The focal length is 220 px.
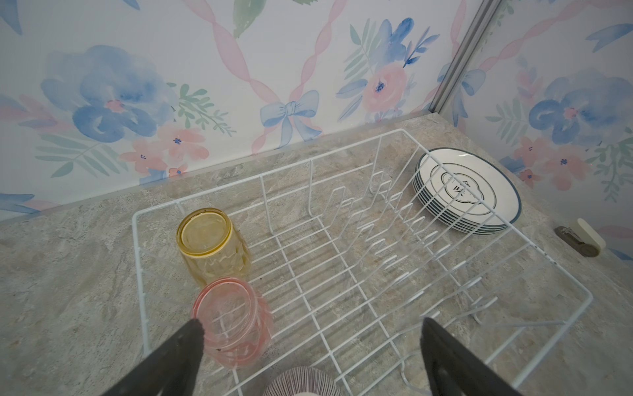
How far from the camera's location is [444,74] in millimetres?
657

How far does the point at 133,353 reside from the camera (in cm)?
28.2

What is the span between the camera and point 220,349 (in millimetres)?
201

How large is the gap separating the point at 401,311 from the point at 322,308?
0.399 ft

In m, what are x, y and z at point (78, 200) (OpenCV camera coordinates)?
(-0.438, -0.006, 0.417)

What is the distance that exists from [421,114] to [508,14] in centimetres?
26.4

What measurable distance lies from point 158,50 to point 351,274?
435 millimetres

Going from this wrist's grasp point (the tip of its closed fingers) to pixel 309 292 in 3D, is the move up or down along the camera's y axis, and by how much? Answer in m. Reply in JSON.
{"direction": "down", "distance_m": 0.079}

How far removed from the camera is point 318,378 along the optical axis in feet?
0.789

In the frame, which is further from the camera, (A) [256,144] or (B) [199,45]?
(A) [256,144]

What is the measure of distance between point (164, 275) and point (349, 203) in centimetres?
33.9

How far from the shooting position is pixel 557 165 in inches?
20.39

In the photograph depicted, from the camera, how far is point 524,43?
0.511 meters

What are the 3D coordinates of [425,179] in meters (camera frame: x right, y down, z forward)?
(0.239, -0.046, 0.463)

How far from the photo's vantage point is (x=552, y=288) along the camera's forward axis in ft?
1.263

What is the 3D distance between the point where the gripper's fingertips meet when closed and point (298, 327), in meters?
0.249

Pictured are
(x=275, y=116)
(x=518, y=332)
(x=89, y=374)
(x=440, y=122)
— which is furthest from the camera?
(x=440, y=122)

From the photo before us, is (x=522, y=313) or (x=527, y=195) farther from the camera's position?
(x=527, y=195)

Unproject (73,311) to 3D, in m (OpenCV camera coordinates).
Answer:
(-0.326, 0.138, 0.303)

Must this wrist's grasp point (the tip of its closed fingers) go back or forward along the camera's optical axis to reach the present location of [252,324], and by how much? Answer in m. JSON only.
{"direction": "forward", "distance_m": 0.121}

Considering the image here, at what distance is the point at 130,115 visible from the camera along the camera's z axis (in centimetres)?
36.6

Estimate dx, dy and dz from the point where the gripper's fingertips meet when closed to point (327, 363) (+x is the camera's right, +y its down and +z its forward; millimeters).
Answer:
(23, 148, 200)

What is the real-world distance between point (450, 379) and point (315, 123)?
0.541 metres

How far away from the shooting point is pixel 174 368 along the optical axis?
0.244ft

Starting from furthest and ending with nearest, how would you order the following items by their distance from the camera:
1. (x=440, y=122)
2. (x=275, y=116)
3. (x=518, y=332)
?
(x=440, y=122)
(x=275, y=116)
(x=518, y=332)

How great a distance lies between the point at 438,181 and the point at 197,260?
46.5cm
